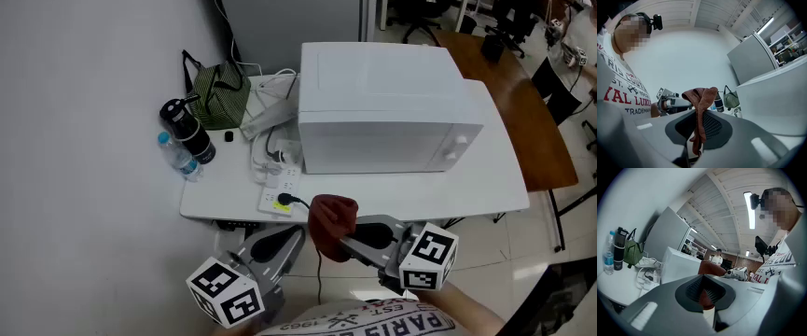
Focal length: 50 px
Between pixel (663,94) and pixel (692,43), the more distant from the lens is pixel (692,43).
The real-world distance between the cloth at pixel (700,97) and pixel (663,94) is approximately 18.4 cm.
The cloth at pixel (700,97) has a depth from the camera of 10.5 cm.
